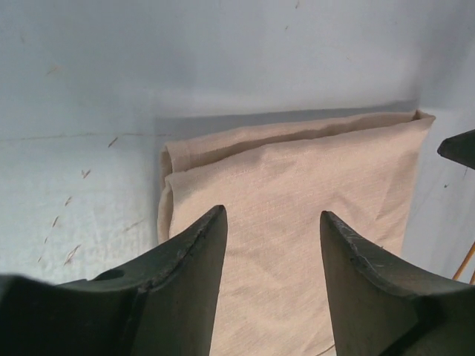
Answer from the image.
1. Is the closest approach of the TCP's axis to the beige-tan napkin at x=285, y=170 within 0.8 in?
No
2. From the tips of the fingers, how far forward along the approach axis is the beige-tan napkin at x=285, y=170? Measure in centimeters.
5.4 cm ahead.
